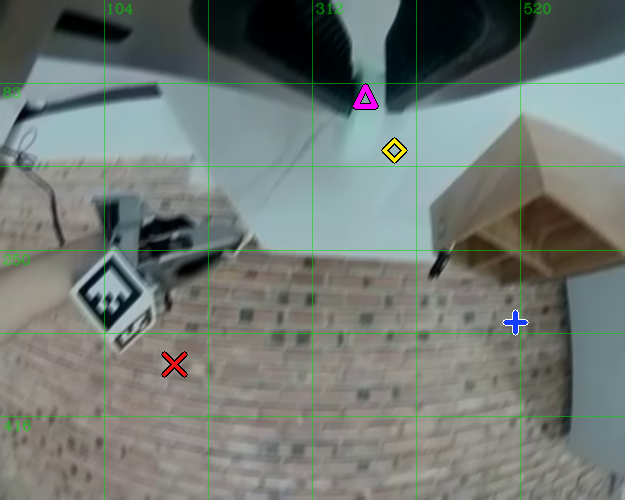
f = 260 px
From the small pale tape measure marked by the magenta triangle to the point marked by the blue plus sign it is 1.022 meters.
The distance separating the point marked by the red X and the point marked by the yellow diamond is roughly 0.888 meters.
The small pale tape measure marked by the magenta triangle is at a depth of 0.079 meters.
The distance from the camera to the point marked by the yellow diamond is 0.231 meters.
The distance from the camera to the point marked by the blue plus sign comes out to 0.737 meters.
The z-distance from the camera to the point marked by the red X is 0.776 meters.
